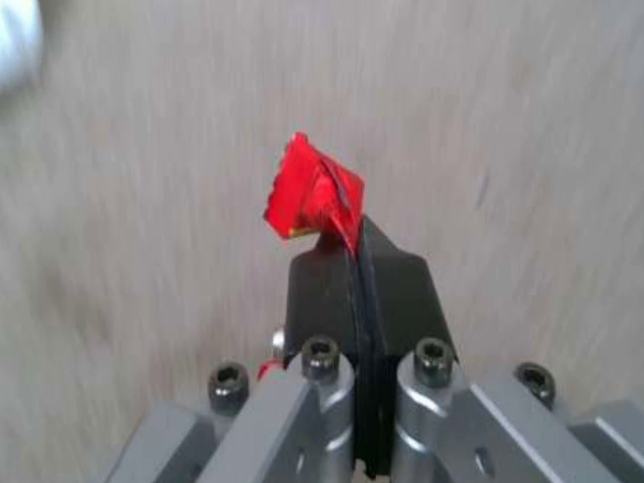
the spot at pixel column 163, row 12 z distance from camera:
9.5 inches
the spot at pixel column 2, row 19 camera depth:
7.4 inches
further back: the spot at pixel column 11, row 9 or the spot at pixel column 563, row 326:
the spot at pixel column 563, row 326
the spot at pixel column 123, row 272-the spot at pixel column 622, row 10 closer to camera:
the spot at pixel column 123, row 272
depth reading for the spot at pixel column 102, row 62:
9.1 inches
direct distance the spot at pixel column 102, row 62–the spot at pixel column 11, row 9:
1.8 inches
